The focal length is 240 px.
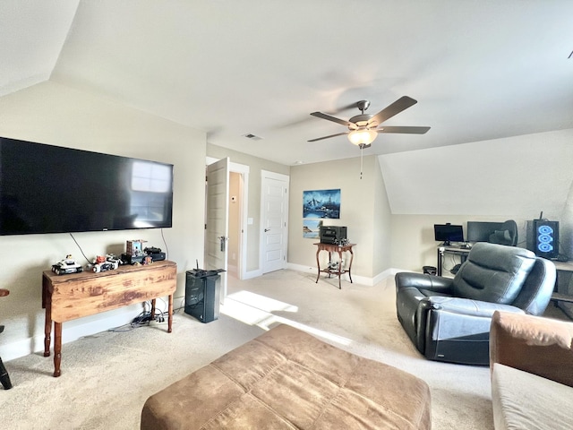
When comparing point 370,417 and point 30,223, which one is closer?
point 370,417

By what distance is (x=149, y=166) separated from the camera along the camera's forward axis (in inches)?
101

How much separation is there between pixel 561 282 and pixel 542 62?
11.7 feet

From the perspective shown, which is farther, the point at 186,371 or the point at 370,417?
the point at 186,371

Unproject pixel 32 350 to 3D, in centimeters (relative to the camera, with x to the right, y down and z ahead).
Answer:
(-222, 118, 206)

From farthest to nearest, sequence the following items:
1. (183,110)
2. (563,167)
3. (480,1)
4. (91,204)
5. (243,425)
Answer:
(563,167), (183,110), (91,204), (480,1), (243,425)

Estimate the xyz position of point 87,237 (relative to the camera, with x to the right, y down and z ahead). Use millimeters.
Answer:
(-1986, 228, 2350)

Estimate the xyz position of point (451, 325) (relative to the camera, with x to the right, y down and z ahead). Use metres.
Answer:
(1.38, 0.92, 1.97)

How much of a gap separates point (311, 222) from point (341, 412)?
426 centimetres

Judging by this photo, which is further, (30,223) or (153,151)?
(153,151)

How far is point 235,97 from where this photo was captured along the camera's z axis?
2.30m

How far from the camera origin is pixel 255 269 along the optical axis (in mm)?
4793

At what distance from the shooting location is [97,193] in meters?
2.24

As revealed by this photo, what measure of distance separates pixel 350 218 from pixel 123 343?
12.7 ft

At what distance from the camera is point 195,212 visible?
3.24 m

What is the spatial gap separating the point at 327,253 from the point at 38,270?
4188 mm

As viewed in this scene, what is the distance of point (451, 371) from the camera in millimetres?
1949

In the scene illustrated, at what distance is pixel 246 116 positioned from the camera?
2.76 meters

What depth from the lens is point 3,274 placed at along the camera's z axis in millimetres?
1937

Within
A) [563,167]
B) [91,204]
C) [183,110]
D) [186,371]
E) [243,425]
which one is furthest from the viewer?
[563,167]

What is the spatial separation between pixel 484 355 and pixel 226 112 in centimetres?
337

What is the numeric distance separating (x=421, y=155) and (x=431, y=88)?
7.18 feet

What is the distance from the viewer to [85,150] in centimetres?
231
